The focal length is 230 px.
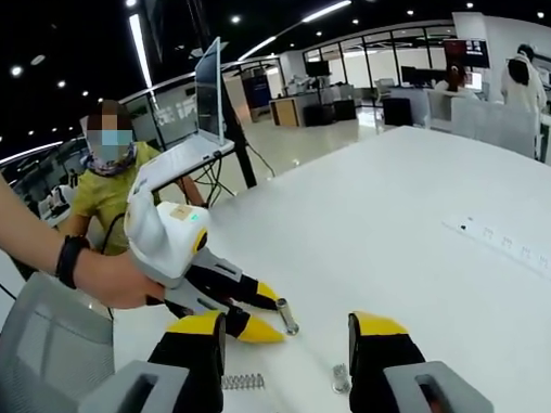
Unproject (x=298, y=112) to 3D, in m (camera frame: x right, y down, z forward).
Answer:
(0.485, -2.018, 4.604)

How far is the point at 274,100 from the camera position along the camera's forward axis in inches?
191.88

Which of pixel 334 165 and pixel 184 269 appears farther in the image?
pixel 334 165

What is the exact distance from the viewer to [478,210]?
1.032ft

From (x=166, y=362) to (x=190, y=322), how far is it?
1.10 inches

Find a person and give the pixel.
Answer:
(117,167)

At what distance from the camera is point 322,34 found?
4690 mm

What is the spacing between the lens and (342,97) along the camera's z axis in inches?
184.47

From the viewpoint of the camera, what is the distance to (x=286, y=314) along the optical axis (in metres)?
0.22

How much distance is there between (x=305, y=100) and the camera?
4.57 meters

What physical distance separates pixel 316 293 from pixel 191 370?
0.24 meters

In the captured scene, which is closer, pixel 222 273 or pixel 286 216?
pixel 222 273

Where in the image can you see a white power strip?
[502,243]

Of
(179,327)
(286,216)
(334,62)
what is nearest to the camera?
(179,327)

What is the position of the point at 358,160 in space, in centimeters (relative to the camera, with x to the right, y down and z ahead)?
(24.1, -13.5, 63.3)

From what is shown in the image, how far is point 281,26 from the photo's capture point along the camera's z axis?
4.24 meters

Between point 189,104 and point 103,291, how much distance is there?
232.33 inches

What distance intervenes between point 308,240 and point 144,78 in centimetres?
609.0

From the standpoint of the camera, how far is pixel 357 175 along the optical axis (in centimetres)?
55.7
